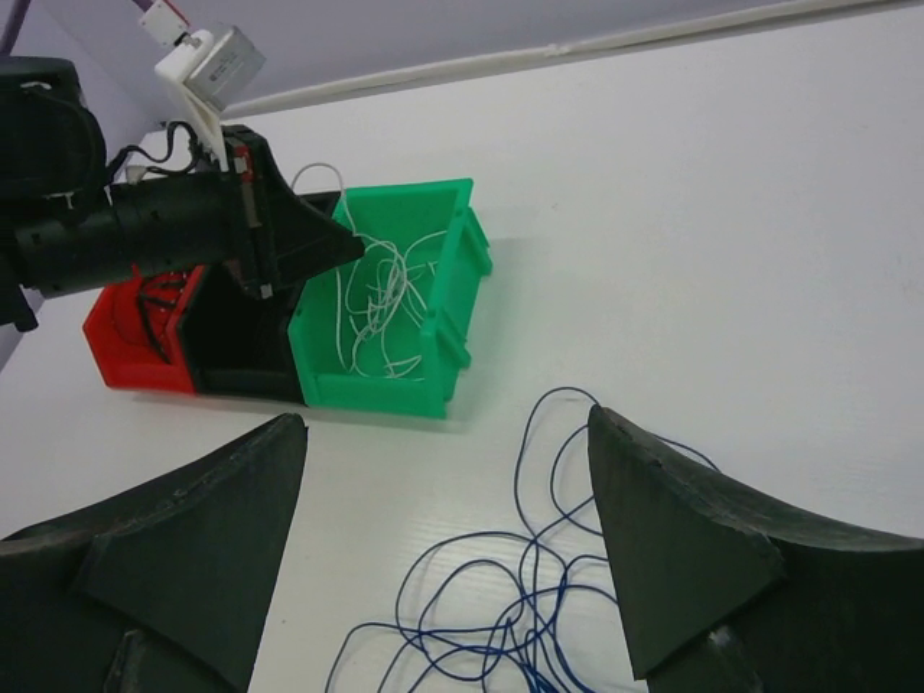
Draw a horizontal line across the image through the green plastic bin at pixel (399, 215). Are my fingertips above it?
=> No.
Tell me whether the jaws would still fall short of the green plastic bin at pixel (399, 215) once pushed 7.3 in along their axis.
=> Yes
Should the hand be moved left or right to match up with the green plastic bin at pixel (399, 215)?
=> That's left.
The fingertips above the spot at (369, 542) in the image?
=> Yes.
